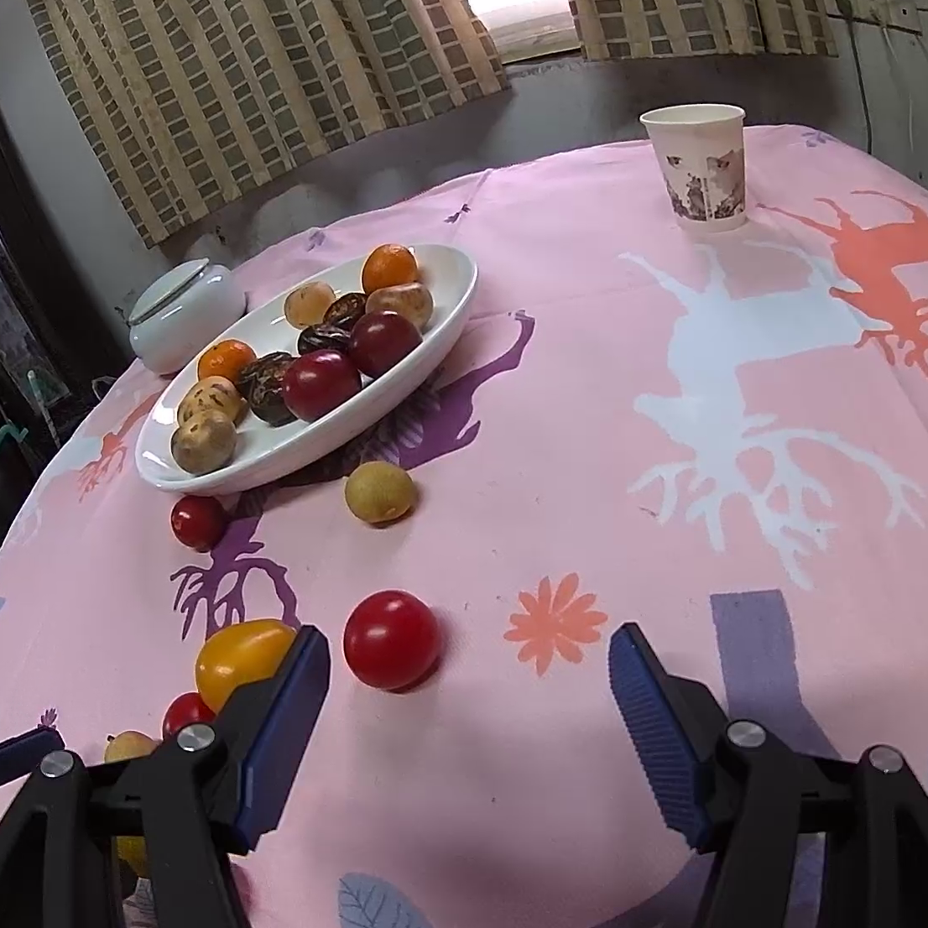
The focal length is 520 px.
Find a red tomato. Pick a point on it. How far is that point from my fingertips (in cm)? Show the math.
Where the fingertips would meet: pixel (477, 643), depth ≈ 12.9 cm
Red tomato: pixel (393, 633), depth ≈ 15.2 cm
Forward = object depth - fingertip depth = 15.2 - 12.9 = 2.3 cm
Right of the fingertips ≈ -2.5 cm
Down from the fingertips ≈ 0.4 cm
Distance = √(forward² + right² + down²) = √(2.3² + (-2.5)² + 0.4²) = 3.4 cm
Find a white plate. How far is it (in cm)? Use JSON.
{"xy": [448, 281], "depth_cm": 31.6}
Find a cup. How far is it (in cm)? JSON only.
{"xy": [700, 141], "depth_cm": 23.6}
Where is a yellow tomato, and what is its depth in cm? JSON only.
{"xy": [248, 652], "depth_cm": 15.8}
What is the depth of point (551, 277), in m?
0.309
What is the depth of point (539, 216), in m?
0.380
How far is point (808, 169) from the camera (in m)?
0.306
